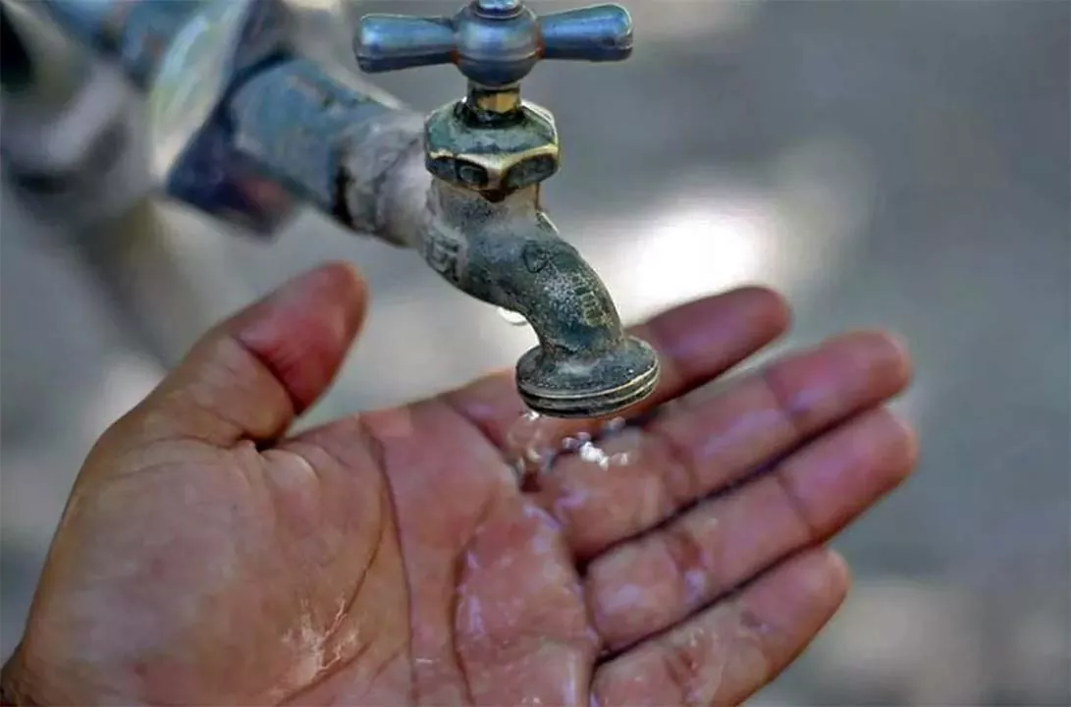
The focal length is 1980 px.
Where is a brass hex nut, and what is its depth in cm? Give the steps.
Position in the image: (492, 150)
Opposite edges: (425, 148), (560, 151)
Span in the image = sqrt((560 - 425)^2 + (151 - 148)^2) = 135 px
Physical span ≈ 2.5 cm
Depth = focal length * physical span / span in the image = 1980 * 2.5 / 135 = 36.7 cm
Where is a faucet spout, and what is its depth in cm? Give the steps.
Position in the image: (544, 298)
Opposite edges: (439, 180), (630, 405)
Span in the image = sqrt((630 - 439)^2 + (405 - 180)^2) = 295 px
Physical span ≈ 5.6 cm
Depth = focal length * physical span / span in the image = 1980 * 5.6 / 295 = 37.6 cm
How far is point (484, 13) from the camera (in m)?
0.36
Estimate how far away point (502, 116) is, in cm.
36.9
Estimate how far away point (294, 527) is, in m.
0.42
